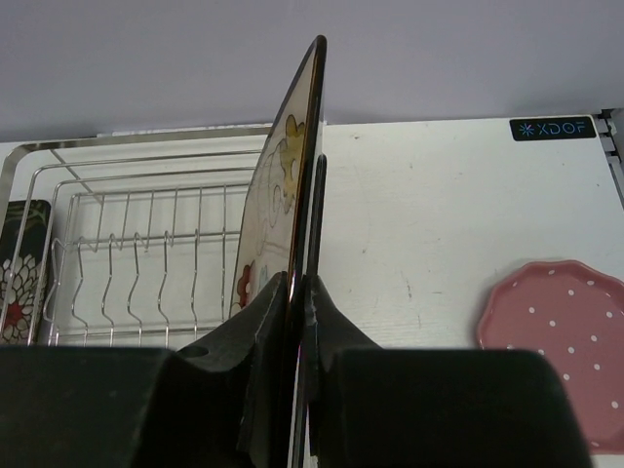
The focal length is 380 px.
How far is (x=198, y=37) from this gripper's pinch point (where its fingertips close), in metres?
0.336

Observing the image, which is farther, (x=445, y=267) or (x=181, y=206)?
(x=181, y=206)

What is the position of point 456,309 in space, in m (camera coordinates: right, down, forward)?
(0.165, 0.080, 0.435)

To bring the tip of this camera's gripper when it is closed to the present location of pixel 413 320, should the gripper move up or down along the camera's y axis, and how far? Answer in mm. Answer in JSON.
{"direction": "down", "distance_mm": 75}

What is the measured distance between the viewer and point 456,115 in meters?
0.517

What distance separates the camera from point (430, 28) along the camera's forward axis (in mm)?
382

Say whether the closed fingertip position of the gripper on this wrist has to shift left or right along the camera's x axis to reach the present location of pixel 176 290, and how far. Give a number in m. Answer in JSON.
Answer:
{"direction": "left", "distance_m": 0.154}

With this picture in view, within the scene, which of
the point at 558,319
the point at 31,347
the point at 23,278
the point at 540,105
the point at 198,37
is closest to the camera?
the point at 31,347

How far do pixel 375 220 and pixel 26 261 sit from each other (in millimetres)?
426

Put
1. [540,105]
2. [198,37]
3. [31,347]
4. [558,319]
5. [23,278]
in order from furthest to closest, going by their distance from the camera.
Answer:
1. [540,105]
2. [23,278]
3. [558,319]
4. [198,37]
5. [31,347]

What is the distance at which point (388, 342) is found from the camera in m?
0.426

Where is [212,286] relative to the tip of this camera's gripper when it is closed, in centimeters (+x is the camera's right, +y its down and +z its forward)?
(-11.2, 3.8, 30.2)

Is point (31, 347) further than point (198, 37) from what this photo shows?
No

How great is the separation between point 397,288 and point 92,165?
1.404ft

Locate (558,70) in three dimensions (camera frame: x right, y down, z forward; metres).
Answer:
(0.290, -0.199, 0.445)

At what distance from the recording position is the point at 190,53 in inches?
15.76

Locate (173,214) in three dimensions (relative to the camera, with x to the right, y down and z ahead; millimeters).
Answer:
(-176, -31, 482)

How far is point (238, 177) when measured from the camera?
1.625 feet

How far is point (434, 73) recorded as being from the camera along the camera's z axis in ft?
1.451

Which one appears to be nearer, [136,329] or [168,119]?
[136,329]

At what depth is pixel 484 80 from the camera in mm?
456

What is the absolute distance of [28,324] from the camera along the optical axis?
428 mm

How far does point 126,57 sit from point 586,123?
57.8 cm

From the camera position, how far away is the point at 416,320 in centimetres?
43.3

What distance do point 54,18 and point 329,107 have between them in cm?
30.2

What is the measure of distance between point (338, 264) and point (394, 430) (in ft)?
1.398

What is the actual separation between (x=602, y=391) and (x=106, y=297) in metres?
0.556
